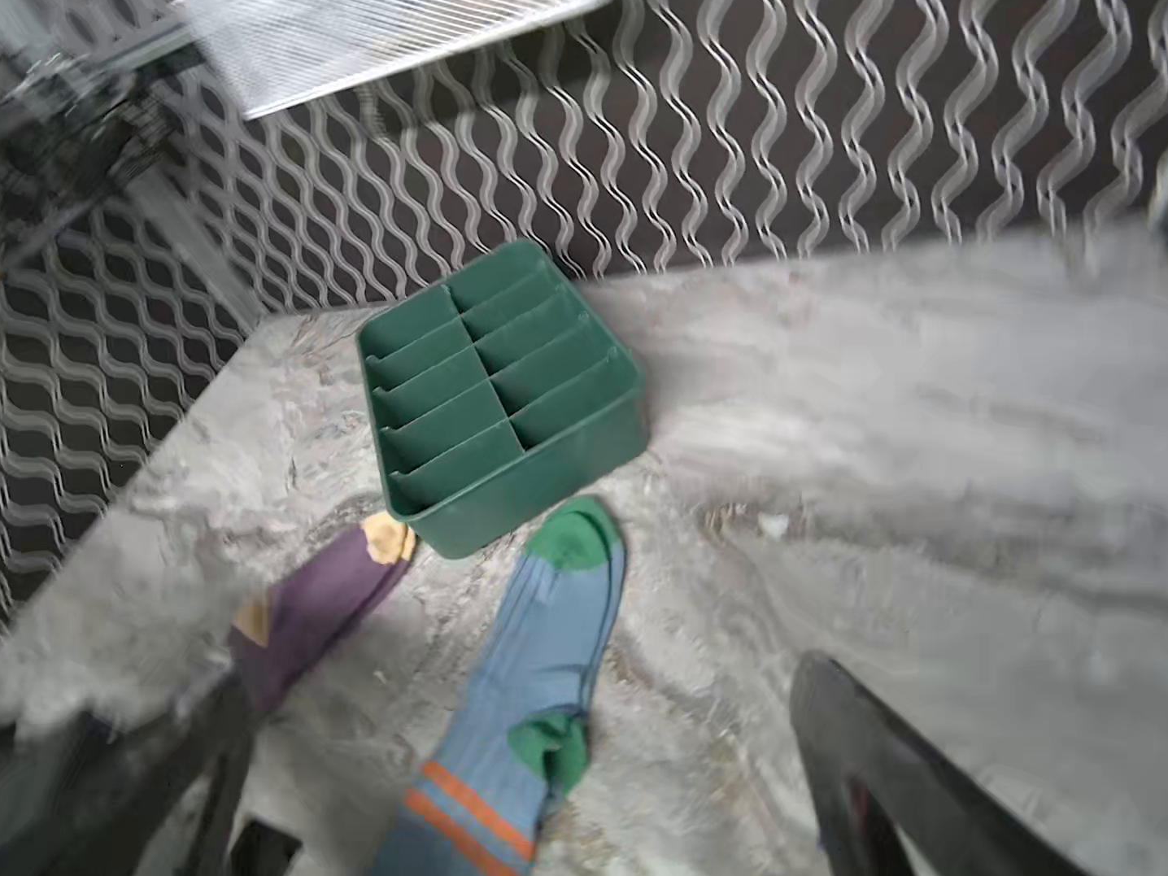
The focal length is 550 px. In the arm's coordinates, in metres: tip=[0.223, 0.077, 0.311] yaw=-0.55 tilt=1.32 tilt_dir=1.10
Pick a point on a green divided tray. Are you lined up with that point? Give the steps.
Green divided tray: pixel (503, 383)
Where the gripper would land if lowered straight down: below the image
Gap right in the image ≈ -0.097 m
Gap up in the image ≈ 0.356 m
Image right, in the arm's axes = (cos(yaw), sin(yaw)) = (cos(-0.55), sin(-0.55)) = (0.853, -0.523)
Image up, in the arm's axes = (-sin(yaw), cos(yaw)) = (0.523, 0.853)
Move = gap right * image right + gap up * image up = -0.097 * (0.853, -0.523) + 0.356 * (0.523, 0.853) = (0.103, 0.354) m
Target = tip + move = (0.223, 0.077) + (0.103, 0.354) = (0.326, 0.431) m
Length of the move = sqrt(0.103^2 + 0.354^2) = 0.369 m
Lined up (within 0.02 m)? 0.369 >= 0.02, so no
